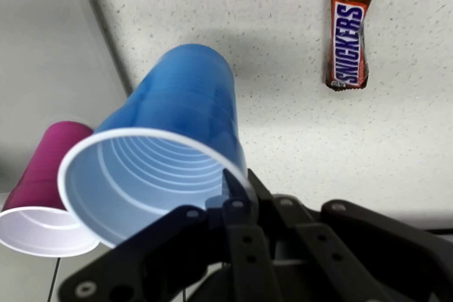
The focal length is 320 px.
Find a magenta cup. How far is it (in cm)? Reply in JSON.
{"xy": [35, 228], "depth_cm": 32.2}
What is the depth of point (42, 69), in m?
0.297
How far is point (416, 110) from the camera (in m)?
0.350
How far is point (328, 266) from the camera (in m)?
0.084
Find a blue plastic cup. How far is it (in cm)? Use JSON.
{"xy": [142, 169], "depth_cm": 21.1}
